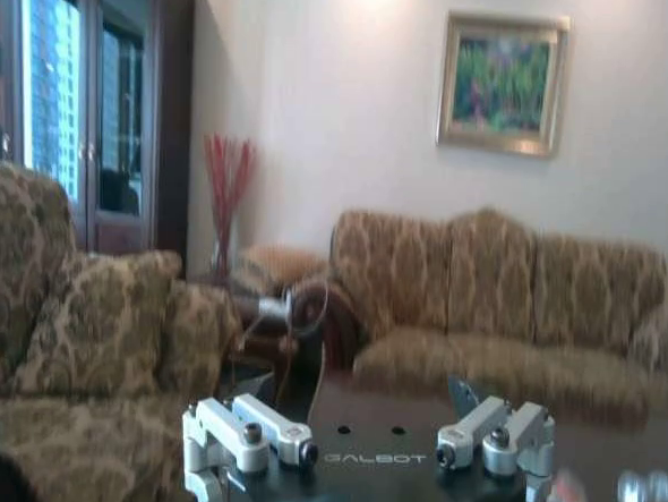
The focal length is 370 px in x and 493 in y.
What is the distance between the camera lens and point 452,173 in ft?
8.471

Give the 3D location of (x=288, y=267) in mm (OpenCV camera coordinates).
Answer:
(-273, 74, 2220)

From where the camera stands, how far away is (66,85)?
96.67 inches

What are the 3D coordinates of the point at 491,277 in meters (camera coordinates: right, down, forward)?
(0.991, 0.120, 2.270)

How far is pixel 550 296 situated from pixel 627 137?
105.1 cm

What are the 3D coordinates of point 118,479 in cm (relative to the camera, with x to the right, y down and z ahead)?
(-49.6, 39.5, 84.8)

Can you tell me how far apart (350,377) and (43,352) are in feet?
3.237

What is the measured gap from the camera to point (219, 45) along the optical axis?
272.4 cm

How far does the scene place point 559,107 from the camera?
246.7cm

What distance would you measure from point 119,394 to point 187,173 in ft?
6.007

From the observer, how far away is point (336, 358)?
1787 mm

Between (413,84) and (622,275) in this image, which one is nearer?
(622,275)

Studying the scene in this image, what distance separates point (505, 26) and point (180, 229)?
250.6cm

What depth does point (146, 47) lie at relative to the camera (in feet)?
7.676

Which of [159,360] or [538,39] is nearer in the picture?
[159,360]

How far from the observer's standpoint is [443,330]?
2256 mm

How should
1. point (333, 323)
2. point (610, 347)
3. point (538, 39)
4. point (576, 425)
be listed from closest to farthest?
point (576, 425) → point (333, 323) → point (610, 347) → point (538, 39)

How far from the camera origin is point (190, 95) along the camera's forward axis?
2715 millimetres

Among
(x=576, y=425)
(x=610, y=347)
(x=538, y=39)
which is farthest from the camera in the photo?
(x=538, y=39)

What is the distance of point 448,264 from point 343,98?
1150mm

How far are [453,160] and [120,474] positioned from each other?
2349mm

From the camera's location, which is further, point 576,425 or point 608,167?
point 608,167

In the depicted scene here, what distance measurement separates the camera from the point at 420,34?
2.557 metres
